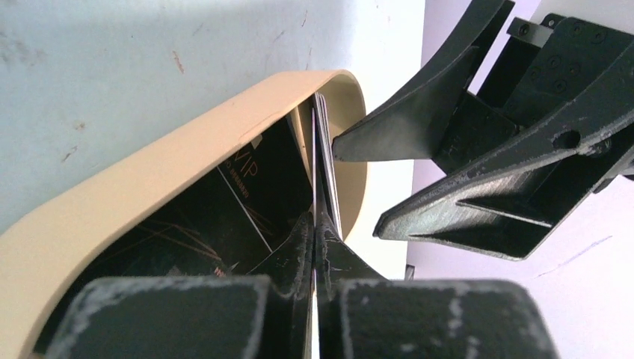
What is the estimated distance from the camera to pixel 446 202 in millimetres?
136

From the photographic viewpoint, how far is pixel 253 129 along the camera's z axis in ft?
0.36

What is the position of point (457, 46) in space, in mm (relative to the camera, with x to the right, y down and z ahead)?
(76, -73, 174)

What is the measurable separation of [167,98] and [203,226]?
5.3 cm

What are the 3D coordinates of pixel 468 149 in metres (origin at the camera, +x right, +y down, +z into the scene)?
(0.090, -0.018, 0.192)

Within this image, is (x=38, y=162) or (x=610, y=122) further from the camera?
(x=610, y=122)

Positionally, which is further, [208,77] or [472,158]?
[472,158]

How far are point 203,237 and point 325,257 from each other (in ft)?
0.20

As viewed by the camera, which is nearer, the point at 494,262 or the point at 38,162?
the point at 38,162

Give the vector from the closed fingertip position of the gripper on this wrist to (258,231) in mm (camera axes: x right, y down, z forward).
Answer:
(-29, 8, 12)

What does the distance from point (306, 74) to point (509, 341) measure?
144 millimetres

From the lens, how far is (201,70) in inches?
5.41

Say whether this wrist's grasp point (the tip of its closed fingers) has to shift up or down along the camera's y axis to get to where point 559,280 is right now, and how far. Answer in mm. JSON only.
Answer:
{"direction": "down", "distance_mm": 162}

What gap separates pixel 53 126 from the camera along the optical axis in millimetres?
94

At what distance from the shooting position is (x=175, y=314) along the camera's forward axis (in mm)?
31

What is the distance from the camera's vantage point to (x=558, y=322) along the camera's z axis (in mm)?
596

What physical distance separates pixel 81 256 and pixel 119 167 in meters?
0.04

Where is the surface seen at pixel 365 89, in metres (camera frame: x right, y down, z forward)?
(0.044, -0.087, 0.304)

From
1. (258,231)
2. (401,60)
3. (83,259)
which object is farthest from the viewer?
(401,60)

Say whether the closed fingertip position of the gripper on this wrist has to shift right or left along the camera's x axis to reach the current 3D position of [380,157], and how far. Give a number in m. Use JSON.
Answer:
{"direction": "right", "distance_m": 0.039}

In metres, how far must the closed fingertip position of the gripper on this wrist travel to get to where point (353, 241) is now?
0.20

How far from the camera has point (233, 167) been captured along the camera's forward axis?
138mm

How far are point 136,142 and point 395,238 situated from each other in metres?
0.11

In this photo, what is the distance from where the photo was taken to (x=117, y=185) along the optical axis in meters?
0.09

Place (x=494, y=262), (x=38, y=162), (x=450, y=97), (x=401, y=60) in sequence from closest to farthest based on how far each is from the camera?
(x=38, y=162) → (x=450, y=97) → (x=401, y=60) → (x=494, y=262)

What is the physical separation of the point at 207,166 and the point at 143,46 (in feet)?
0.19

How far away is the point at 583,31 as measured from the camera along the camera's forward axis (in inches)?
5.61
